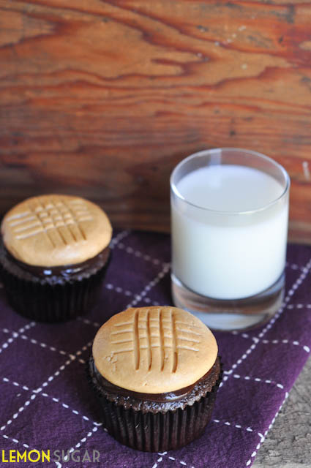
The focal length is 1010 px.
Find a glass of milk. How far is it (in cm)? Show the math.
Pixel: (229, 237)
Edges: (229, 148), (229, 329)
Size in pixels = 329 - 148 = 181 px
Physical size ≈ 10.7 cm
Depth = focal length × physical size / size in pixels = 1010 × 10.7 / 181 = 59.7 cm
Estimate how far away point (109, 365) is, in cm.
52.5
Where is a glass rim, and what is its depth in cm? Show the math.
Pixel: (231, 150)
Edges: (170, 179), (290, 180)
Size in pixels = √((290 - 170)² + (180 - 179)²) = 120 px
Physical size ≈ 7.1 cm
Depth = focal length × physical size / size in pixels = 1010 × 7.1 / 120 = 59.8 cm
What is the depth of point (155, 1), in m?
0.59
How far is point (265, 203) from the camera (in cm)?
58.6
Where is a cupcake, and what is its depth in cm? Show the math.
Pixel: (155, 376)
Edges: (151, 308), (159, 450)
Size in pixels = √((159 - 151)² + (450 - 308)²) = 142 px
Physical size ≈ 7.5 cm
Depth = focal length × physical size / size in pixels = 1010 × 7.5 / 142 = 53.3 cm
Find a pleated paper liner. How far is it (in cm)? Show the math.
Pixel: (154, 424)
Edges: (102, 417), (205, 424)
Size in pixels = √((205 - 102)² + (424 - 417)²) = 103 px
Physical size ≈ 5.5 cm
Depth = focal length × physical size / size in pixels = 1010 × 5.5 / 103 = 53.9 cm
